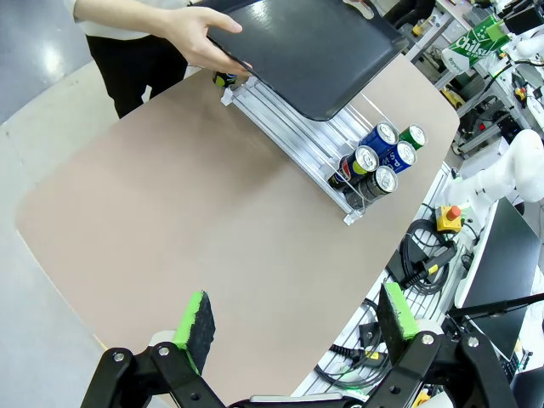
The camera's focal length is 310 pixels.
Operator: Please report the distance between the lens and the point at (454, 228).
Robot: 0.841 m from the camera.
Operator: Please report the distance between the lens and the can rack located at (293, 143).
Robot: 0.643 m from the camera.
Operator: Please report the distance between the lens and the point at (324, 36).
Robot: 0.529 m from the camera.
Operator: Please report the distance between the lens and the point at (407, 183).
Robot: 0.729 m from the camera.
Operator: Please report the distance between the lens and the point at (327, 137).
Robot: 0.678 m from the camera.
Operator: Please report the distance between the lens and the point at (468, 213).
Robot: 0.889 m from the camera.
